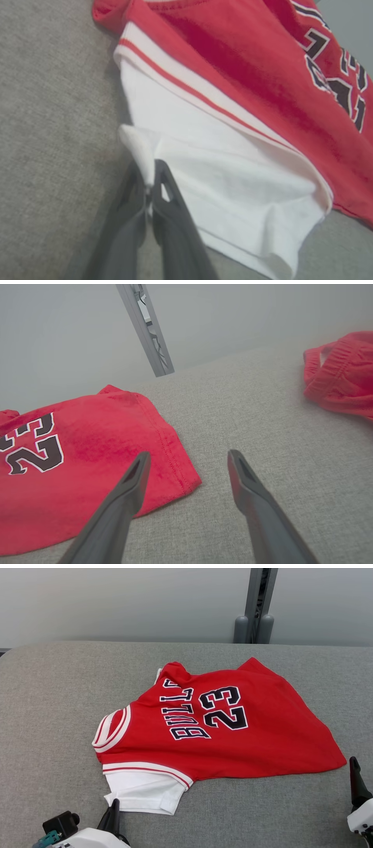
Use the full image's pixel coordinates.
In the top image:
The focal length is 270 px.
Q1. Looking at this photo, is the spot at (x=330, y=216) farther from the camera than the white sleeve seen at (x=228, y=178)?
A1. Yes

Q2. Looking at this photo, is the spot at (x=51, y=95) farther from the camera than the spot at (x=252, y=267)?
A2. No

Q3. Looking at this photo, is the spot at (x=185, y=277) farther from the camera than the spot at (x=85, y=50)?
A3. No

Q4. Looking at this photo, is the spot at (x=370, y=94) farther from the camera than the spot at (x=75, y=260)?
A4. Yes

